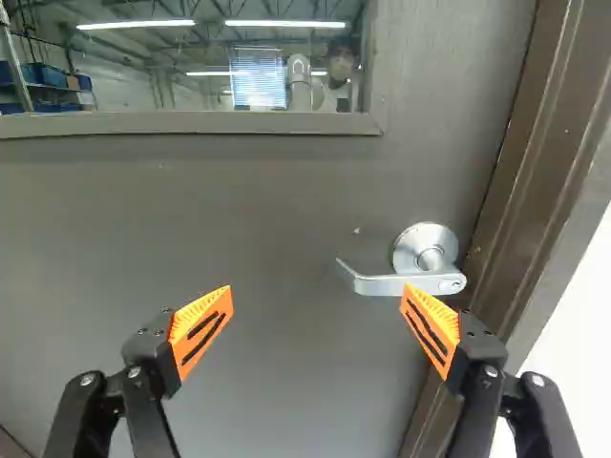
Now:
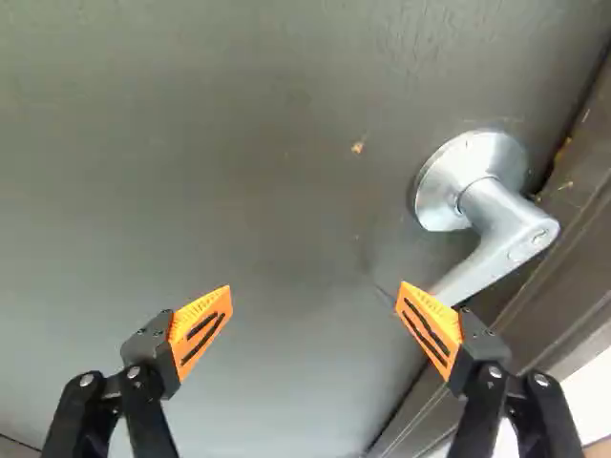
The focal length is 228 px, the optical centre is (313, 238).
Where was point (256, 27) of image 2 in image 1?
[311, 177]
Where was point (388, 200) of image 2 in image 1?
[378, 257]
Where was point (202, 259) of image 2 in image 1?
[261, 290]
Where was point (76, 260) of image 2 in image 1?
[182, 288]
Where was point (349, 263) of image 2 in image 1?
[355, 297]
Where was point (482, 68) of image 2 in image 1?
[423, 193]
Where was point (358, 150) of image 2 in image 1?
[357, 232]
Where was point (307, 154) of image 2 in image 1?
[331, 231]
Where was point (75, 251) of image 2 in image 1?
[184, 282]
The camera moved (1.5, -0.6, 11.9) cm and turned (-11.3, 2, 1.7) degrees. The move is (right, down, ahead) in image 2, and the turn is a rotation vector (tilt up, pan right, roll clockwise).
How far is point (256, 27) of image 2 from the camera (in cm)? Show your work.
Same point in image 1: (311, 177)
Lens distortion: small
With the camera's turn undone = (311, 177) rotated by (11.3, -2, -1.7) degrees = (300, 126)
Disparity in y = 126 - 27 = 99 px
Pixels from centre = 126 - 238 = -112 px
Depth = (focal length * move down - pixels from centre * move ahead) / disparity = (228 * (-0.6) - (-112) * 11.9) / 99 = (-136.8 - (-1332.8)) / 99 = 1196 / 99 = 12.1 cm
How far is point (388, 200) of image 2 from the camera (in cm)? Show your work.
Same point in image 1: (378, 257)
Lens distortion: small
With the camera's turn undone = (378, 257) rotated by (11.3, -2, -1.7) degrees = (370, 210)
Disparity in x = 370 - 388 = -18 px
Pixels from centre = 370 - 313 = 57 px
Depth = (focal length * move right - pixels from centre * move ahead) / disparity = (228 * 1.5 - 57 * 11.9) / (-18) = (342 - 678.3) / (-18) = -336.3 / (-18) = 18.7 cm
